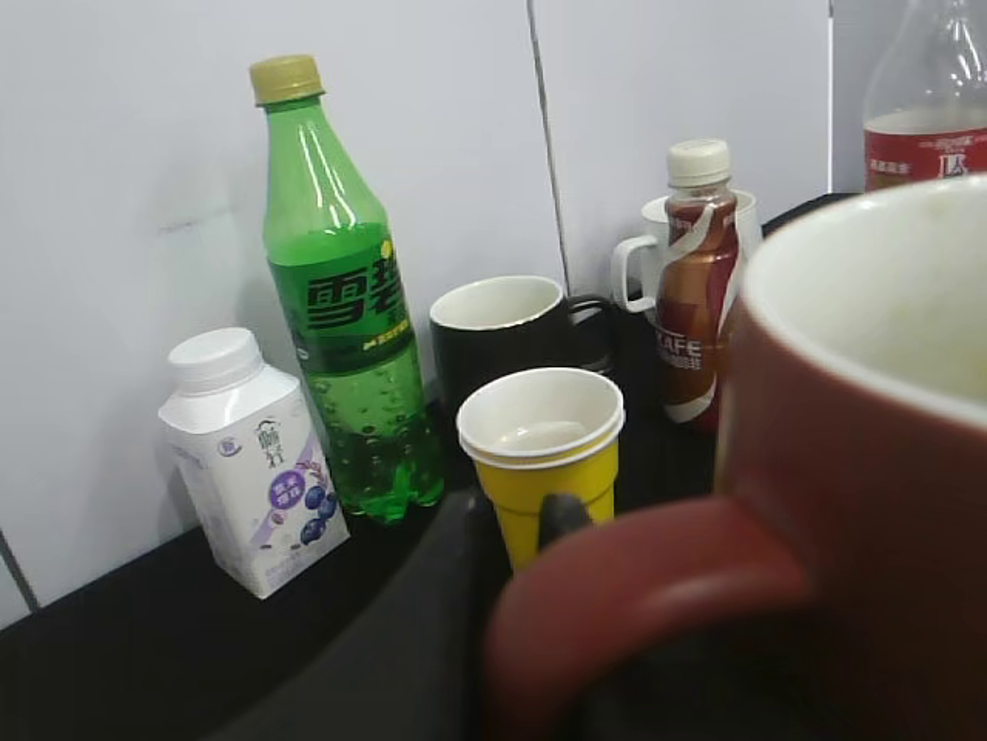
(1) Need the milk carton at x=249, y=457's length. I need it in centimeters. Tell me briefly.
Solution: The overall length of the milk carton at x=249, y=457 works out to 12.6 cm.
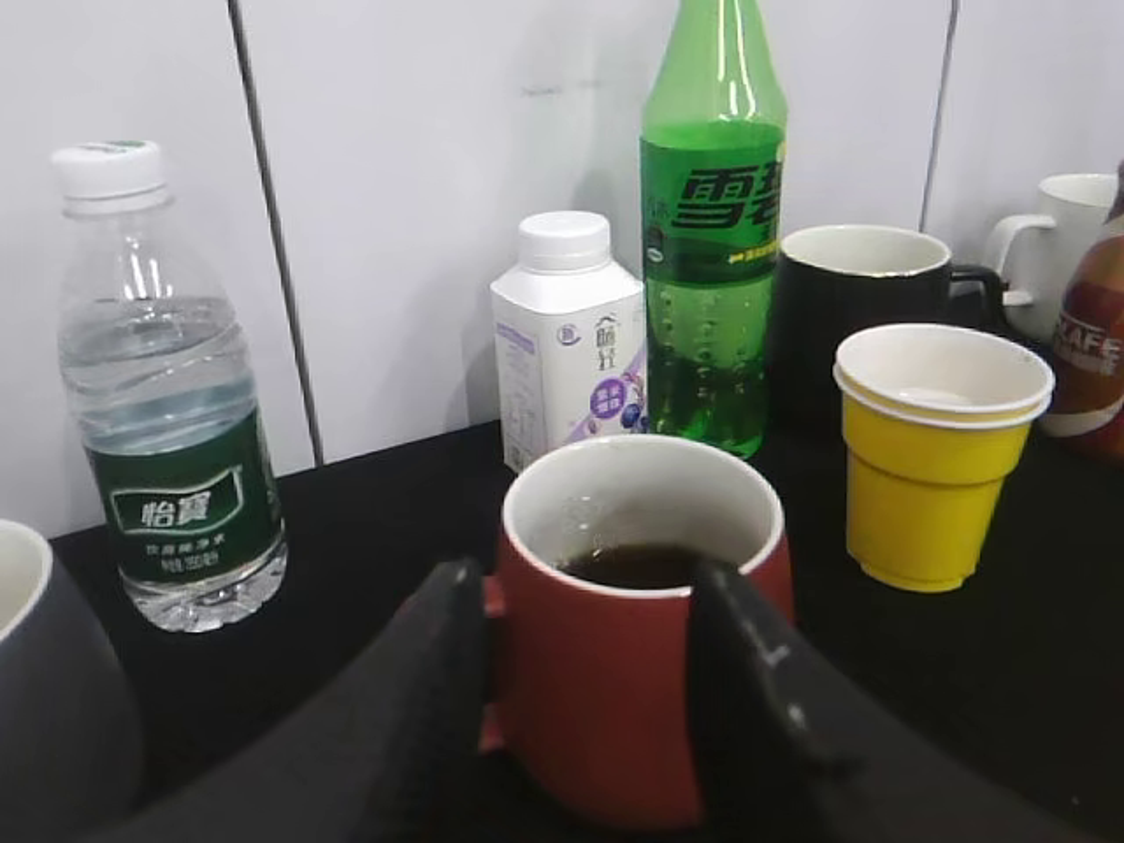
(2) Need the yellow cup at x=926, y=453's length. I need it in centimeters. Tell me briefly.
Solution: The overall length of the yellow cup at x=926, y=453 works out to 10.2 cm.
